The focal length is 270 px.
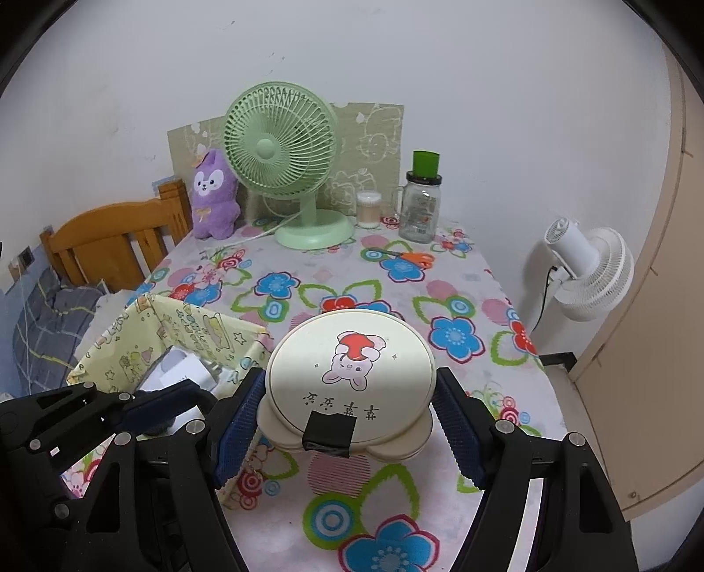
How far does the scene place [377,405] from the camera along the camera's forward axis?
97mm

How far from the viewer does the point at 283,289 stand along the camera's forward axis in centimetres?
42.7

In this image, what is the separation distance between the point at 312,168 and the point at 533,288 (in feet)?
2.658

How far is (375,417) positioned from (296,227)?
0.515 meters

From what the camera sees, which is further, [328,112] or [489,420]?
[328,112]

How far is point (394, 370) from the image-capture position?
0.108m

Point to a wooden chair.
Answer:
[115,237]

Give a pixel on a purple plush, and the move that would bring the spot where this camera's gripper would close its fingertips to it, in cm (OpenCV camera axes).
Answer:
[213, 198], offset (-30.6, -26.6, 39.3)

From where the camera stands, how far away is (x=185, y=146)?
0.519m

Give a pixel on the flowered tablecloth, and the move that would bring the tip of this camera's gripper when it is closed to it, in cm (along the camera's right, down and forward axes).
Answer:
(378, 273), offset (4.7, -8.3, 32.7)

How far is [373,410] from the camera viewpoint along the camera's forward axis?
9.6 cm

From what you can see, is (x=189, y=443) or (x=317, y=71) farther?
(x=317, y=71)

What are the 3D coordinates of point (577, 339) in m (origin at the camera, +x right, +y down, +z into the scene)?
(1.106, 0.183, 0.956)

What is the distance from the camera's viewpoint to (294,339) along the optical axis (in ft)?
0.405

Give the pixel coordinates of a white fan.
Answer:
[585, 268]

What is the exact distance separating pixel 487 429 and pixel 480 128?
2.181 feet

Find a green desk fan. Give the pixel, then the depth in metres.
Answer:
[286,162], 0.376 metres

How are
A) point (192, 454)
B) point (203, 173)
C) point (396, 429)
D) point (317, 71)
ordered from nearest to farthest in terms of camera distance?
point (192, 454), point (396, 429), point (317, 71), point (203, 173)

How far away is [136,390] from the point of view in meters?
0.252

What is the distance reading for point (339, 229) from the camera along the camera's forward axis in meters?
0.548

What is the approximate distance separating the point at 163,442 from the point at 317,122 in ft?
1.356

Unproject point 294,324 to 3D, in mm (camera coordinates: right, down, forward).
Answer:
(-75, 32, 362)

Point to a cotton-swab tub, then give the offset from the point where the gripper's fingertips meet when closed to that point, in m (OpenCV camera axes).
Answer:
(368,209), offset (0.040, -0.236, 0.436)
